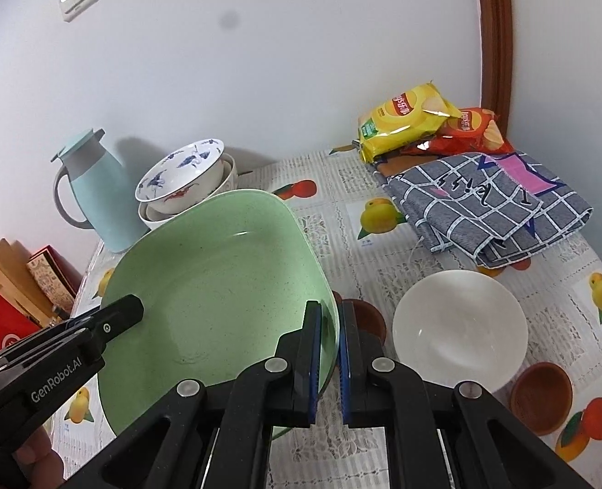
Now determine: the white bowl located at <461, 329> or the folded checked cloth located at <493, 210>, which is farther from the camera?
the folded checked cloth
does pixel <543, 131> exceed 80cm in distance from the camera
no
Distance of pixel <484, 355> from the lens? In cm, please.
20.5cm
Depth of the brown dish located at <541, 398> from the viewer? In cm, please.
16.0cm
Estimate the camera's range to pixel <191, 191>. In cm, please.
40.1cm
